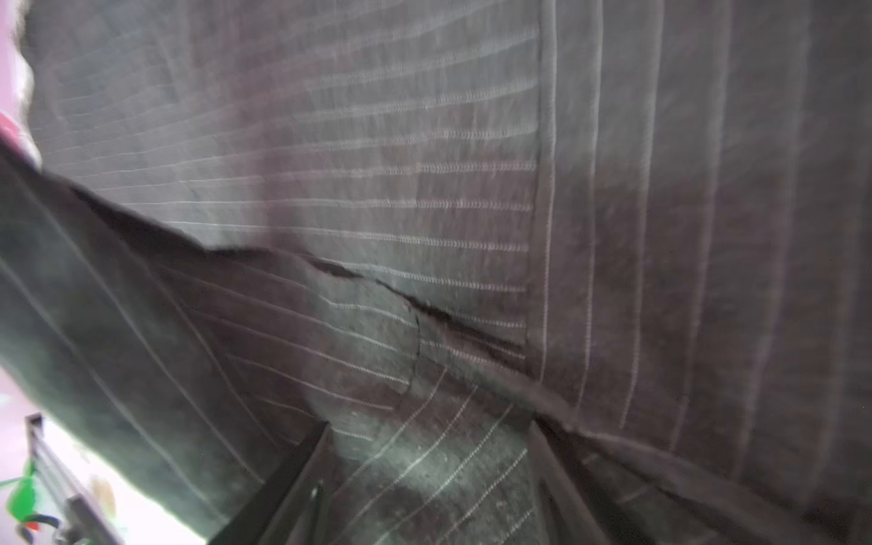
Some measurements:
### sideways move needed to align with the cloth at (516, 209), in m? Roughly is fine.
0.03 metres to the right, approximately.

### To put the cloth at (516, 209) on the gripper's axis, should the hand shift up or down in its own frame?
You'd move up.

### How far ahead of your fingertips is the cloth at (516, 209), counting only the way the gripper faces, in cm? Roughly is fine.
3 centimetres or so.

